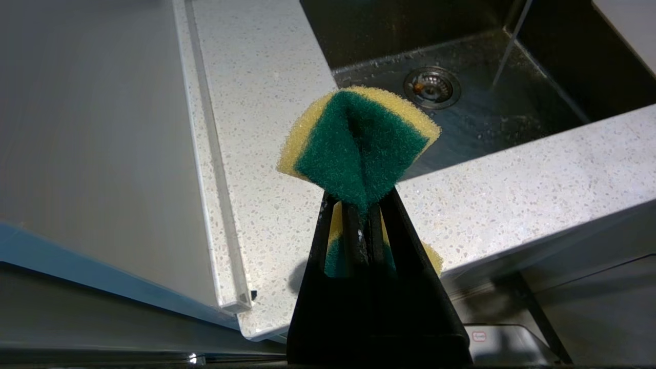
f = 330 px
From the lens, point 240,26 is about 0.429 m away.
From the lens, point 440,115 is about 0.663 m away.
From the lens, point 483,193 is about 0.327 m away.
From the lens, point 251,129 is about 0.364 m away.
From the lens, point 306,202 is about 0.333 m away.
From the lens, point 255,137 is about 0.360 m away.
